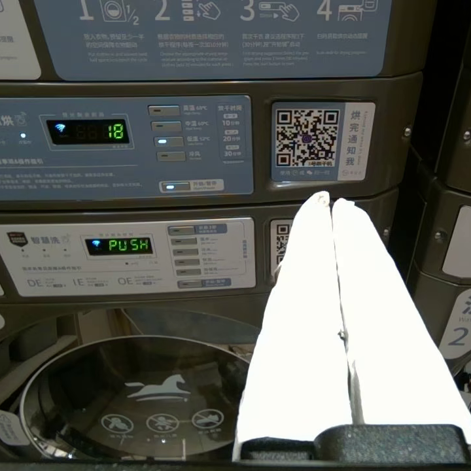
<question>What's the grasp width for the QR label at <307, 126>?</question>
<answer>Roughly 6.1 cm.</answer>
